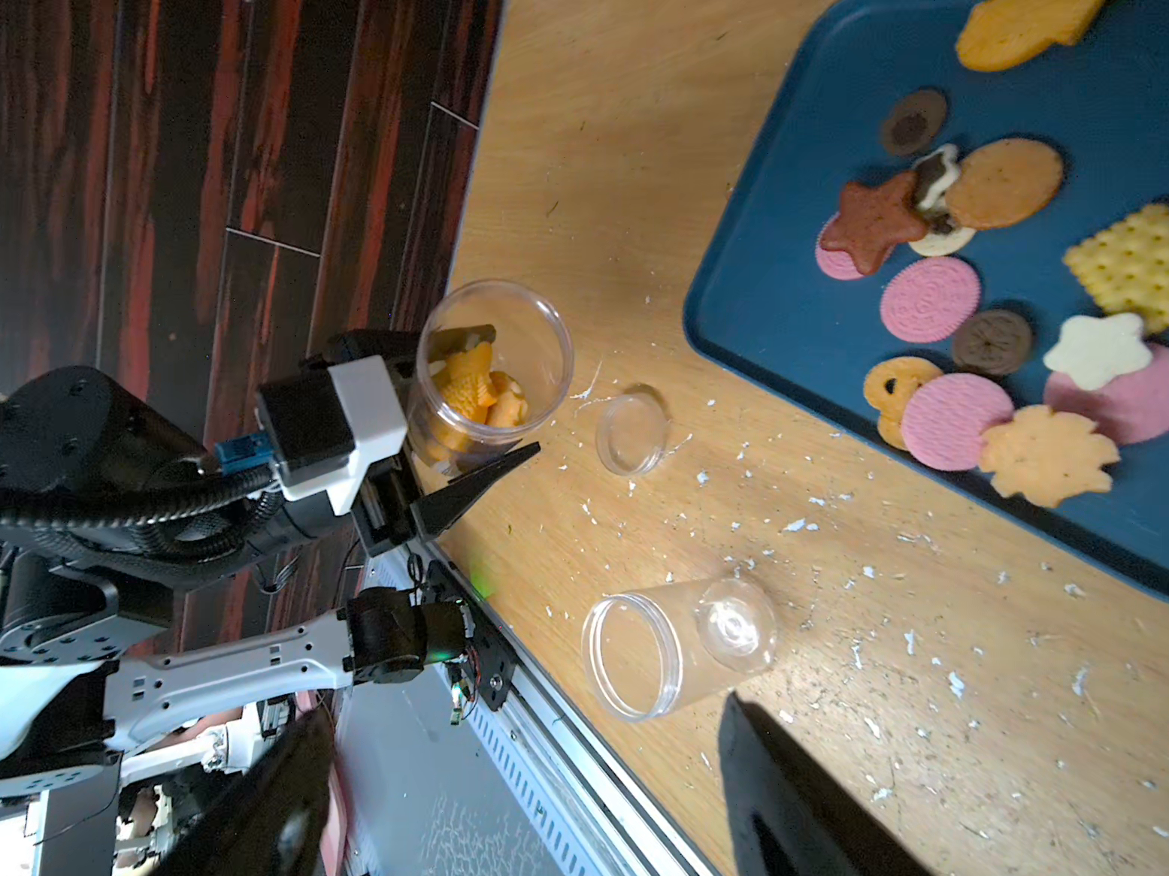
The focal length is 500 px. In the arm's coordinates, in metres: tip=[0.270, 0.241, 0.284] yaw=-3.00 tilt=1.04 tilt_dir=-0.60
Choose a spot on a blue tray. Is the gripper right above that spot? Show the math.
Blue tray: at (813, 336)
Spot straight below the gripper: (934, 606)
Offset right in the image ≈ -0.046 m
Offset up in the image ≈ 0.150 m
Image right, in the arm's axes = (cos(yaw), sin(yaw)) = (cos(-3.00), sin(-3.00)) = (-0.990, -0.141)
Image up, in the arm's axes = (-sin(yaw), cos(yaw)) = (0.141, -0.990)
Move = offset right * image right + offset up * image up = -0.046 * (-0.990, -0.141) + 0.150 * (0.141, -0.990) = (0.067, -0.142) m
Target = tip + move = (0.270, 0.241) + (0.067, -0.142) = (0.337, 0.099) m
Length of the move = sqrt(0.067^2 + (-0.142)^2) = 0.157 m
Lined up (within 0.02 m)? 0.157 >= 0.02, so no
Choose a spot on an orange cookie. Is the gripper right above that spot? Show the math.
Orange cookie: at (1008, 182)
Spot straight below the gripper: (934, 606)
Offset right in the image ≈ 0.051 m
Offset up in the image ≈ 0.192 m
Image right, in the arm's axes = (cos(yaw), sin(yaw)) = (cos(-3.00), sin(-3.00)) = (-0.990, -0.141)
Image up, in the arm's axes = (-sin(yaw), cos(yaw)) = (0.141, -0.990)
Move = offset right * image right + offset up * image up = 0.051 * (-0.990, -0.141) + 0.192 * (0.141, -0.990) = (-0.023, -0.197) m
Target = tip + move = (0.270, 0.241) + (-0.023, -0.197) = (0.247, 0.044) m
Length of the move = sqrt((-0.023)^2 + (-0.197)^2) = 0.198 m
Lined up (within 0.02 m)? 0.198 >= 0.02, so no
